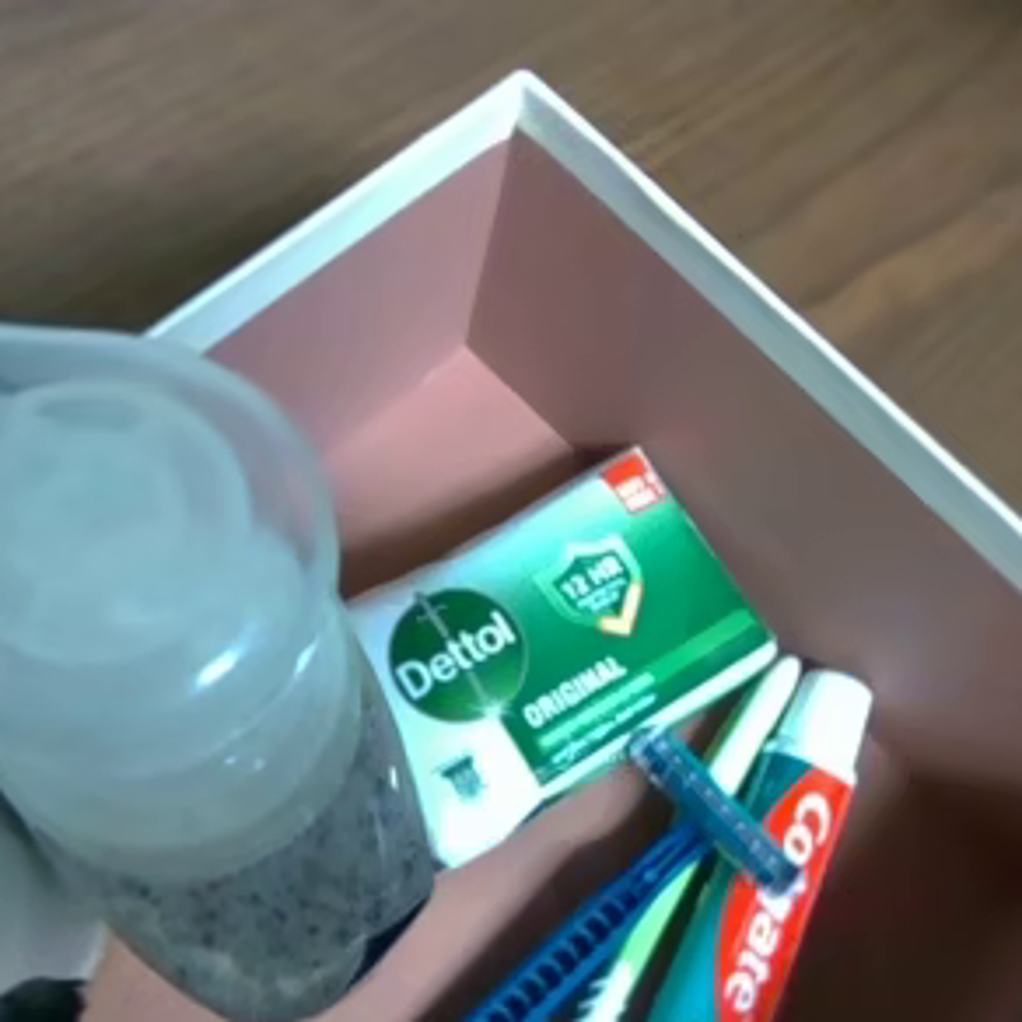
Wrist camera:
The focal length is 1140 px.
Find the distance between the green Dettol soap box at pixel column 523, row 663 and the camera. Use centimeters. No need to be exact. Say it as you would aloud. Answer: Twenty-three centimetres
